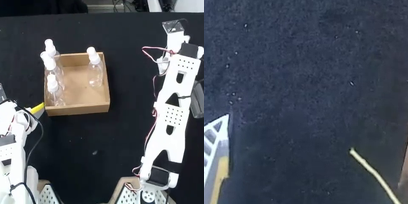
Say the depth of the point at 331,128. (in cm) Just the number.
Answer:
16.2
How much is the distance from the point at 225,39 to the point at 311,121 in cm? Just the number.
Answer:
5.1
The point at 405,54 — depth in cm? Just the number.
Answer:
17.5
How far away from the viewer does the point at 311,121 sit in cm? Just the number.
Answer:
16.1
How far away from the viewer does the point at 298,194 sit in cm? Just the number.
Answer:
15.5
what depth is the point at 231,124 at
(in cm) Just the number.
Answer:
15.3
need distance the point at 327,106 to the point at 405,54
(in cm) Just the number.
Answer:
4.4
